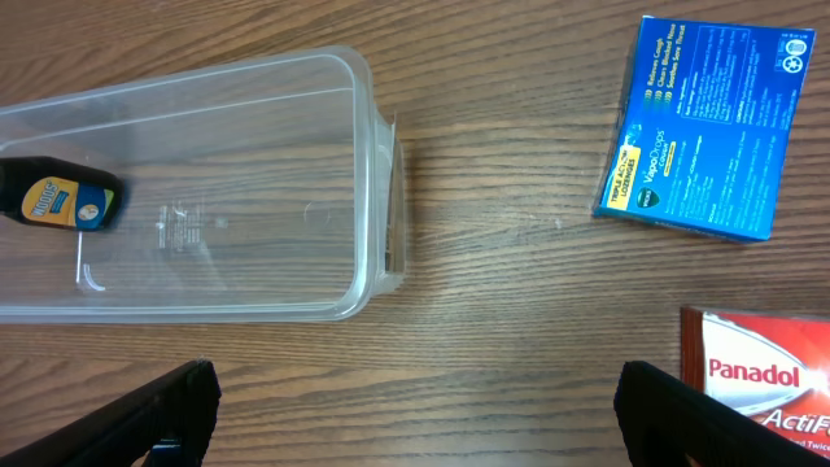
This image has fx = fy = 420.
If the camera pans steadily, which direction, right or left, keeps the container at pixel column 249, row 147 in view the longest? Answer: Left.
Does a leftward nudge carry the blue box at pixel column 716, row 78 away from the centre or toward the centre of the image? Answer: Toward the centre.
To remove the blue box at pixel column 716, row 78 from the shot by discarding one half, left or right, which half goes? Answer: Right.
